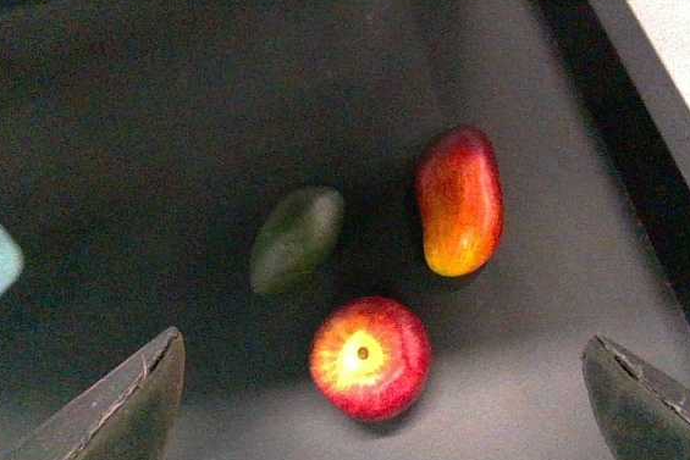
Q: Bucketing x into two bins where bin 0 is the left half, which does the elongated red-yellow fruit seen at 459,198 fall in, column 1 or column 0?
A: column 1
Q: If the elongated red-yellow fruit seen at 459,198 were stacked directly on top of the avocado, which way would the elongated red-yellow fruit seen at 459,198 have to shift sideways in the image: left or right?
A: left
Q: Which of right or left would make the claim 'the avocado isn't on the gripper's ___' a lie, judging by the camera view?
A: left
Q: If objects in the photo were listed from top to bottom, which of the apple or the elongated red-yellow fruit seen at 459,198 would come earlier?
A: the elongated red-yellow fruit
